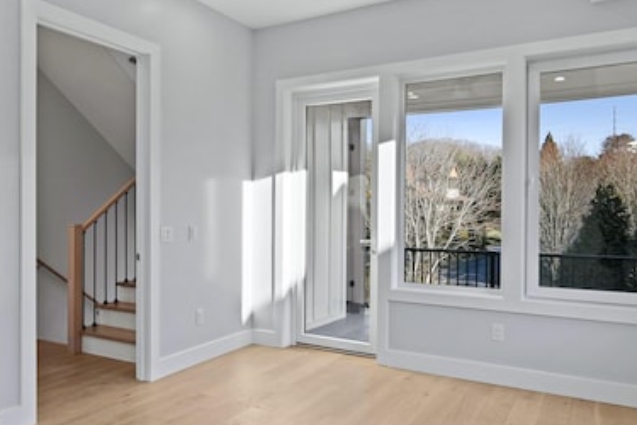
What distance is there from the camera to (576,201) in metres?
3.80

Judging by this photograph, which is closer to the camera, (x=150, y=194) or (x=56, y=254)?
(x=150, y=194)

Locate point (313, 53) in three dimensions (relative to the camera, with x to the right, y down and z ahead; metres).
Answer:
(-0.05, -1.39, 4.71)

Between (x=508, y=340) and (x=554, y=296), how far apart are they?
444 millimetres

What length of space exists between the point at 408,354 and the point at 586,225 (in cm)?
160

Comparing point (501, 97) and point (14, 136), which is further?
point (501, 97)

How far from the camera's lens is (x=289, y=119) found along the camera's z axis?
4865 millimetres

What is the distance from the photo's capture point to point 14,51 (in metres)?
2.91

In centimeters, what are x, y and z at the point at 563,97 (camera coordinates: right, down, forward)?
(171, -80, 386)

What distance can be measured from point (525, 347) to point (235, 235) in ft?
8.15

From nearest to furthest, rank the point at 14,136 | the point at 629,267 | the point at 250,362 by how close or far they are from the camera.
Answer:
1. the point at 14,136
2. the point at 629,267
3. the point at 250,362

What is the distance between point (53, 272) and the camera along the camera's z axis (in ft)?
17.0

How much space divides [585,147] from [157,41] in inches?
124

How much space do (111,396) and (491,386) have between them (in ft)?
8.69

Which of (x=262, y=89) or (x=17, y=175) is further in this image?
(x=262, y=89)

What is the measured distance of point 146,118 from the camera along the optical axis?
12.5 ft

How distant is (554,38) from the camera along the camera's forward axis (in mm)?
3751

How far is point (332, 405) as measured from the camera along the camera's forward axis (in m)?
3.40

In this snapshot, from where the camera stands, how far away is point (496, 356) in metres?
3.89

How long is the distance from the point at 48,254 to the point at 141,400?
9.19ft

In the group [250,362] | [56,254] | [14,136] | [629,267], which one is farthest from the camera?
[56,254]

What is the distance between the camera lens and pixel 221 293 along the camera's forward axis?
14.8 feet

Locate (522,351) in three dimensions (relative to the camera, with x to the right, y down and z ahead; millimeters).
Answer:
(1433, 982, 3802)
